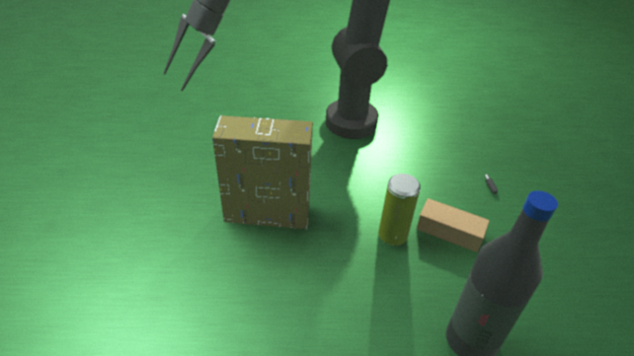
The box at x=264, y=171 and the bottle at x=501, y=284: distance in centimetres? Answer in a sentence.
The distance from the box at x=264, y=171 to the bottle at x=501, y=284 is 39.3 centimeters.
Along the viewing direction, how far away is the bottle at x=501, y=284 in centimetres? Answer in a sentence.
The distance from the camera to the bottle at x=501, y=284 is 59.4 centimeters.
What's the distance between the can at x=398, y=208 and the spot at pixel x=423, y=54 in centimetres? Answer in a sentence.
The can at x=398, y=208 and the spot at pixel x=423, y=54 are 72.6 centimeters apart.
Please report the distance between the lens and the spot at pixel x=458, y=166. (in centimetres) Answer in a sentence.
The spot at pixel x=458, y=166 has a depth from the camera of 103.5 centimeters.
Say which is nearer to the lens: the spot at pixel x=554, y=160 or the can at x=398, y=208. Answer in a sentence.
Of the spot at pixel x=554, y=160 and the can at x=398, y=208, nearest the camera position is the can at x=398, y=208.
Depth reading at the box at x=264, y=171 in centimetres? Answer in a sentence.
The estimated depth of the box at x=264, y=171 from the camera is 79.4 centimeters.
